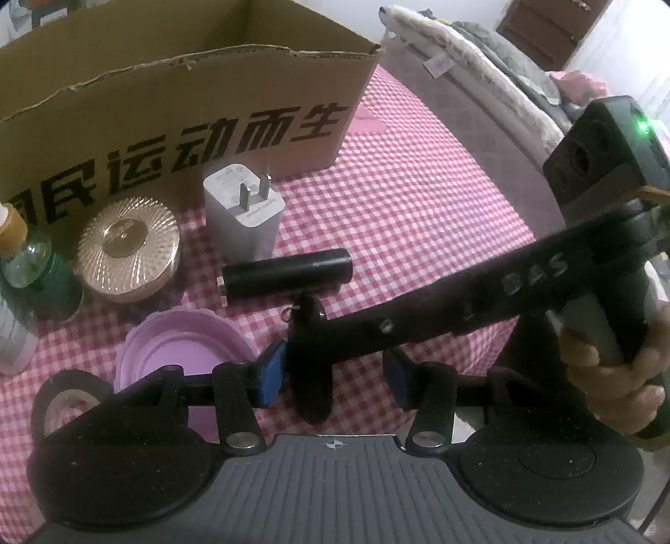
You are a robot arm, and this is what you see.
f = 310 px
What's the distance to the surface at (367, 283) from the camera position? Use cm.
That's 19.8 centimetres.
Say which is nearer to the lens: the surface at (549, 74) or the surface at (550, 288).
The surface at (550, 288) sits closer.
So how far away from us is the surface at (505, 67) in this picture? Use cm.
52.7 centimetres.
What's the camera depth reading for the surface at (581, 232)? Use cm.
It's about 7.5 centimetres away.
